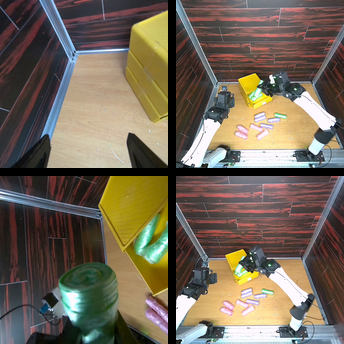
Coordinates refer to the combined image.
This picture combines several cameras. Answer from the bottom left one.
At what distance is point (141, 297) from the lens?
0.437 meters

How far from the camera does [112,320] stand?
0.065 meters

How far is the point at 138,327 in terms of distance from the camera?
465mm

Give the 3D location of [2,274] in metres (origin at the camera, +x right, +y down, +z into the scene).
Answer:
(-0.391, 0.065, 0.514)

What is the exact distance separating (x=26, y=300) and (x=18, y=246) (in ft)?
0.880

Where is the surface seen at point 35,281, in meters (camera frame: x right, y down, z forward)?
(-0.266, 0.110, 0.567)

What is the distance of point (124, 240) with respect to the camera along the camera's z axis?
245 mm

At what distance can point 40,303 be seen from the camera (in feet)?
1.869

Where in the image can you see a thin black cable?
(5, 315)

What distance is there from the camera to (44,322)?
1.856 feet

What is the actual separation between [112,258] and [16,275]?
552 millimetres

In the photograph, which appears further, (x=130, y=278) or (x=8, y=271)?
(x=8, y=271)

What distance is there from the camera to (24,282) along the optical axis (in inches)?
21.56

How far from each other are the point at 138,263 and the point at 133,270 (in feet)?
0.873

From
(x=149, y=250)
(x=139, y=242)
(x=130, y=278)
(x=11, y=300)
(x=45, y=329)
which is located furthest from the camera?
(x=45, y=329)

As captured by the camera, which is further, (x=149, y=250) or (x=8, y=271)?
(x=8, y=271)

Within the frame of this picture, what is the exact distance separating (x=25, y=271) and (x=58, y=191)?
439 mm

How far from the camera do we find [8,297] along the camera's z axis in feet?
1.701
